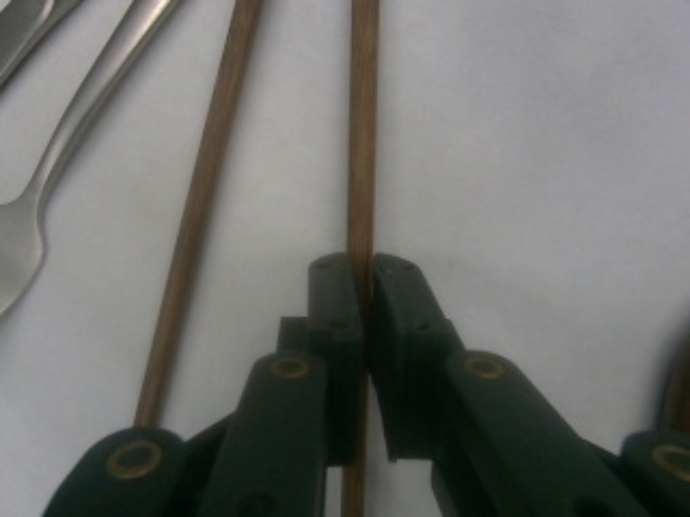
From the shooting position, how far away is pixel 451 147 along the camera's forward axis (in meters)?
0.116

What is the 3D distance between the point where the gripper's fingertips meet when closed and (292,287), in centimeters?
1.7

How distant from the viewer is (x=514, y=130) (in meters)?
0.116

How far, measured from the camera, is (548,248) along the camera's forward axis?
11.5 centimetres

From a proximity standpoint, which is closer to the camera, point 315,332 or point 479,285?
point 315,332

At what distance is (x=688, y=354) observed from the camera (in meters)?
0.112

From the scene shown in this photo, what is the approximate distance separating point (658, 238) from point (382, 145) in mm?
69

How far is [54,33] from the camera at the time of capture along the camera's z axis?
119mm

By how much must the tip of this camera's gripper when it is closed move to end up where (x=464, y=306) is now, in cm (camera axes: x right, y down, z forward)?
(2.7, 0.5, 0.3)

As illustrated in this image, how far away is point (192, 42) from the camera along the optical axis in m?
0.119

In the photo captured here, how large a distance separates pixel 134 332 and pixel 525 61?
11.9 centimetres

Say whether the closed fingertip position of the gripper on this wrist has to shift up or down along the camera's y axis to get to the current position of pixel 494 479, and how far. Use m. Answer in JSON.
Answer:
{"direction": "down", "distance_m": 0.017}

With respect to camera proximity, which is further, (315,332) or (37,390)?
(37,390)

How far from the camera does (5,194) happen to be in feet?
0.396

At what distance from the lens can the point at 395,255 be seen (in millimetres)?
114

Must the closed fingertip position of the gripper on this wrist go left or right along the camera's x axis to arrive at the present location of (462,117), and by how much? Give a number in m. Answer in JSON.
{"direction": "right", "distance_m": 0.026}

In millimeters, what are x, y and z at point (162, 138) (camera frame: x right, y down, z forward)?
(-47, -31, 119)

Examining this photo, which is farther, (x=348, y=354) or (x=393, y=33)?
(x=393, y=33)

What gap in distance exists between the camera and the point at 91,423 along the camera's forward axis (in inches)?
4.73

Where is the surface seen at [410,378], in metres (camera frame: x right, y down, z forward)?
(0.010, 0.018, 0.072)

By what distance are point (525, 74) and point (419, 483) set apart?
0.103 m

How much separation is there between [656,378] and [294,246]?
0.092m

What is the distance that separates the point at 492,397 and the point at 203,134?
0.306 feet

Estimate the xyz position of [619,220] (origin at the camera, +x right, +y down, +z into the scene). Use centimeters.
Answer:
(6.5, -0.9, 11.4)

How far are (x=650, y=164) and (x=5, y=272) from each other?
0.539 ft
